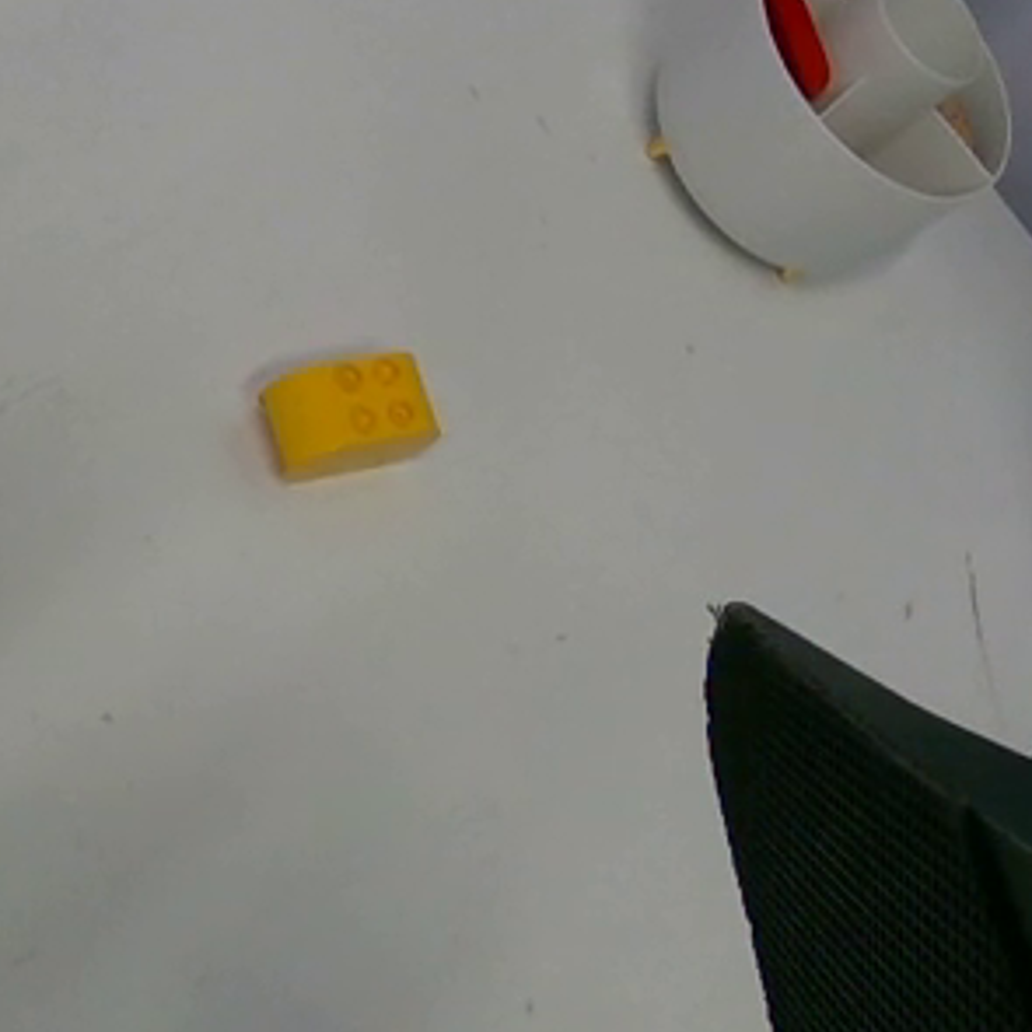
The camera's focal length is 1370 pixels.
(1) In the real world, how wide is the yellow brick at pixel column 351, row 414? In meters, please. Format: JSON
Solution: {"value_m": 0.039}
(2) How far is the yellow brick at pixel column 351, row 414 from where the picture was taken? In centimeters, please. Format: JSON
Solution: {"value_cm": 48.1}
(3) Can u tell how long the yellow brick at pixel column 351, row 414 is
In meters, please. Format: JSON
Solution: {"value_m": 0.058}
